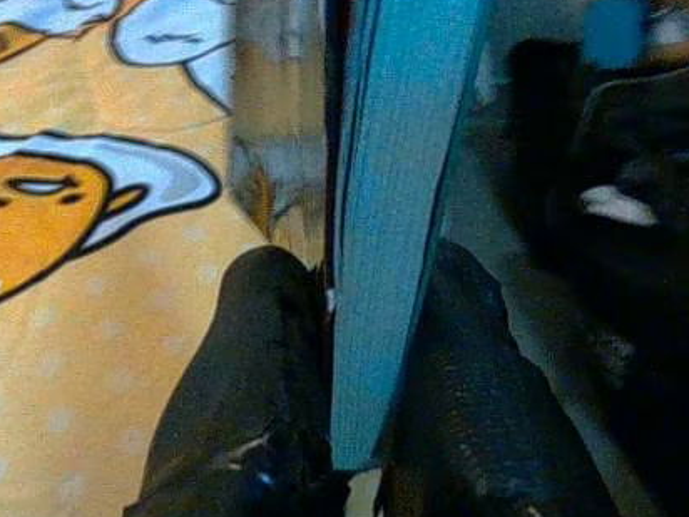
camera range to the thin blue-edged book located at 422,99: 5.9 cm
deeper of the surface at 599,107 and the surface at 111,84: the surface at 599,107
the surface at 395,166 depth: 6.0 cm
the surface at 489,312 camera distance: 7.4 cm
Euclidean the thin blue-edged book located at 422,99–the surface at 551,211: 97.3 cm
